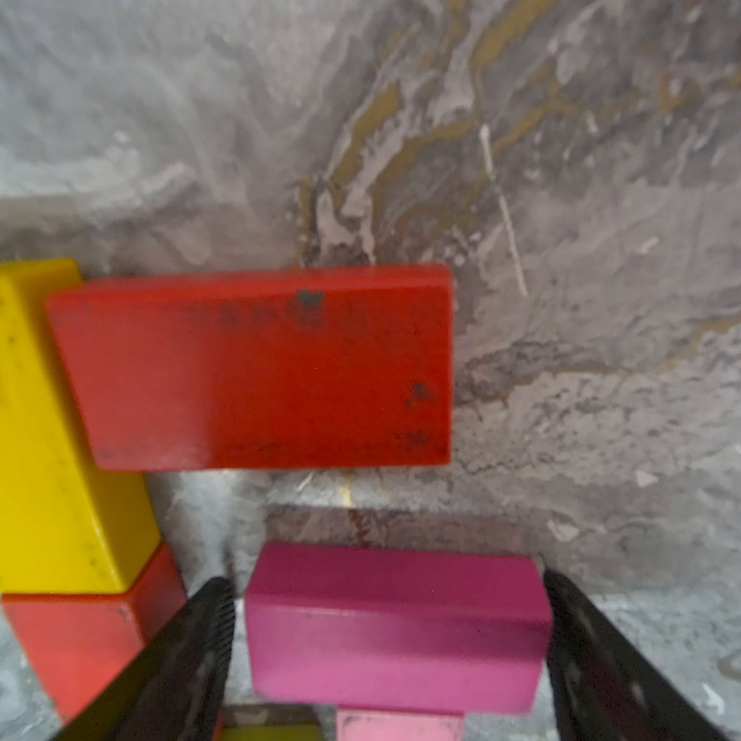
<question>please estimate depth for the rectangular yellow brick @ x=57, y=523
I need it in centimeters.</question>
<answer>7.7</answer>
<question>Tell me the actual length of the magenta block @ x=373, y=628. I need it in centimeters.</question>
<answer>6.0</answer>
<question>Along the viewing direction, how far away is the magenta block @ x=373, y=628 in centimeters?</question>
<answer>8.1</answer>
